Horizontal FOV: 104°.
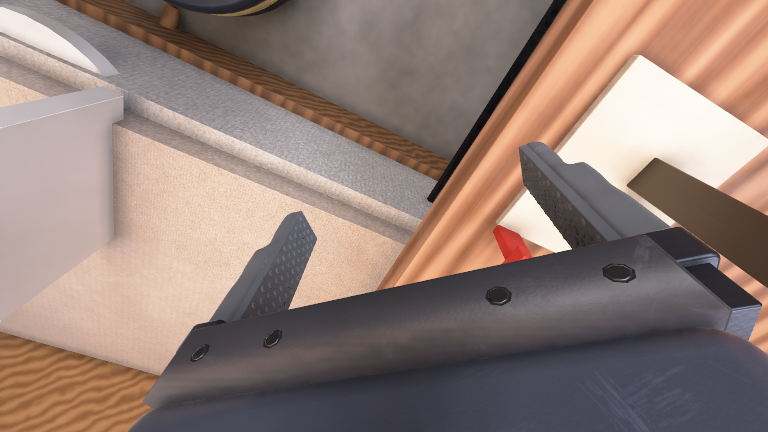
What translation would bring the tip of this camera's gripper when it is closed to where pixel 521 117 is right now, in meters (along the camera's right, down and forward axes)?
(0.139, -0.098, 0.178)

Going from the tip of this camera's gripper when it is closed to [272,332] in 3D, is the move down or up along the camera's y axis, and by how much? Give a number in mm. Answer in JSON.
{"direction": "down", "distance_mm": 37}

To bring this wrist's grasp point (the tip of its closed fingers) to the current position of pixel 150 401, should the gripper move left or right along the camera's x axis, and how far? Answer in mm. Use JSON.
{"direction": "left", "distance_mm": 63}

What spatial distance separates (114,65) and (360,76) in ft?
2.109

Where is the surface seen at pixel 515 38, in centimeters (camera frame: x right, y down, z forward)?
(41.0, -55.3, 94.9)

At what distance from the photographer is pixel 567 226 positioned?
10.0cm

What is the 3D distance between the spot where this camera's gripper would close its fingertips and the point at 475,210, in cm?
26.6

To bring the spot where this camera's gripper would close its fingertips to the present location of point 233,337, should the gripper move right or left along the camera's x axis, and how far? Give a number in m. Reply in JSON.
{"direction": "left", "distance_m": 0.049}

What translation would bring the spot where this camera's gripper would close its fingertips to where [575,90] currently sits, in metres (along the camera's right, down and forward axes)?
(0.187, -0.121, 0.161)

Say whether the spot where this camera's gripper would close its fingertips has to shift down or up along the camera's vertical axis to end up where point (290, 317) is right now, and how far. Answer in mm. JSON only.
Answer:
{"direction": "down", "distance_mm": 34}

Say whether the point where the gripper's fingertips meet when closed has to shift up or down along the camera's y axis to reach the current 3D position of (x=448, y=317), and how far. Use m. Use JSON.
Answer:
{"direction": "down", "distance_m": 0.029}

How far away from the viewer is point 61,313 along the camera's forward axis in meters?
0.912

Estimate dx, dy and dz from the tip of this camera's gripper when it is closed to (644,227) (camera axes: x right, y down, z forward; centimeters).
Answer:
(5.3, 1.2, -8.0)

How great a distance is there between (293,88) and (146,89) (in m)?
0.436

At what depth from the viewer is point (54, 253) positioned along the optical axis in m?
0.586

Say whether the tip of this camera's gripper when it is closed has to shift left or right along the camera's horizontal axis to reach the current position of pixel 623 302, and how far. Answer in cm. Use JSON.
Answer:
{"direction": "right", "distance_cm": 2.7}

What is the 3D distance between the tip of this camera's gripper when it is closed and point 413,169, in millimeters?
867

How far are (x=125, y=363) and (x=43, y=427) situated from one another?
21.8 cm

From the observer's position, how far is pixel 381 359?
0.056m

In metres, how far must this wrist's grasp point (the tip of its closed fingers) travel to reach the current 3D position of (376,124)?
1.008
